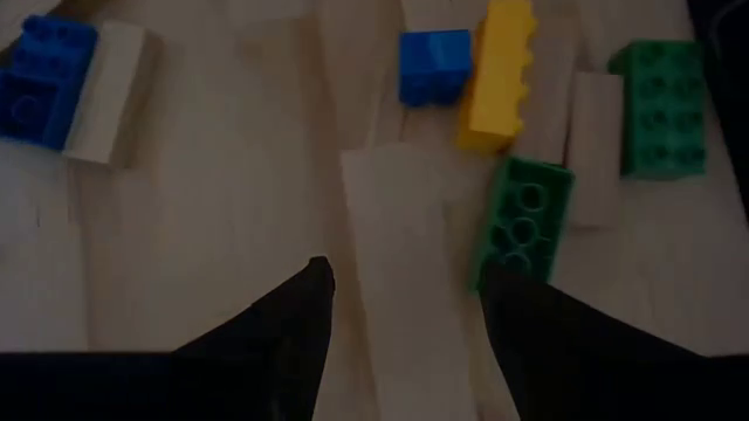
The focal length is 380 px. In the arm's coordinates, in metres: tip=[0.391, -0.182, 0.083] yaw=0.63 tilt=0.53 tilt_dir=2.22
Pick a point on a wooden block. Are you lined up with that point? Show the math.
Wooden block: at (398, 268)
Where the gripper would land: (400, 282)
Offset right in the image ≈ -0.001 m
Offset up in the image ≈ 0.007 m
Image right, in the arm's axes = (cos(yaw), sin(yaw)) = (cos(0.63), sin(0.63)) = (0.808, 0.589)
Image up, in the arm's axes = (-sin(yaw), cos(yaw)) = (-0.589, 0.808)
Move = offset right * image right + offset up * image up = -0.001 * (0.808, 0.589) + 0.007 * (-0.589, 0.808) = (-0.005, 0.005) m
Goal = tip + move = (0.391, -0.182) + (-0.005, 0.005) = (0.386, -0.177) m
Distance to move = sqrt((-0.005)^2 + 0.005^2) = 0.007 m
Lined up (within 0.02 m)? 0.007 < 0.02, so yes
